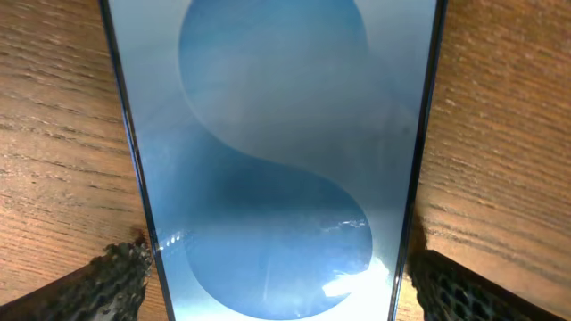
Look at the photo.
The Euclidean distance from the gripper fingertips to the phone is 5.7 cm.
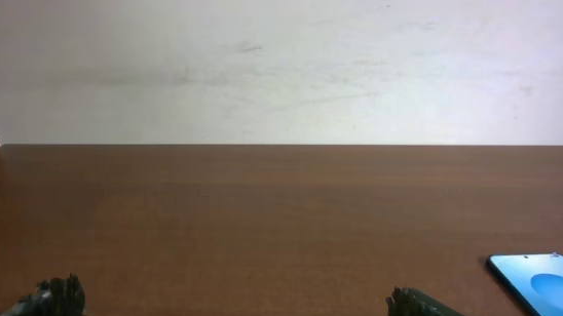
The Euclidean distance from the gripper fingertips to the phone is 36.3 cm.
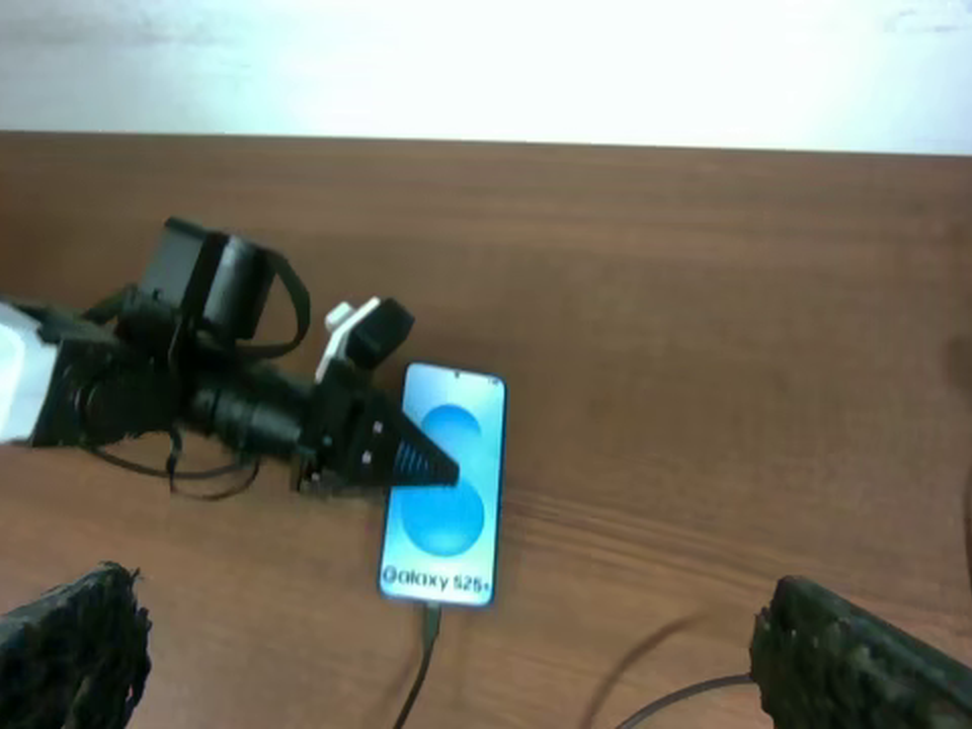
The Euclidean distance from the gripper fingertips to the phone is 33.2 cm.
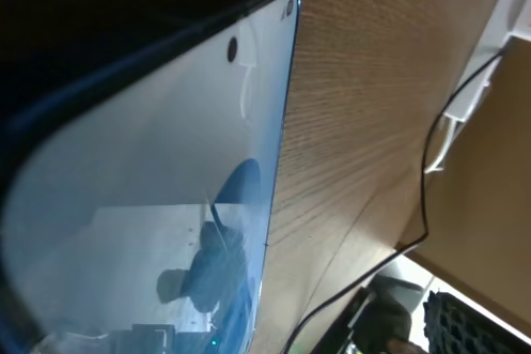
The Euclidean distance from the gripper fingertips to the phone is 6.5 cm.
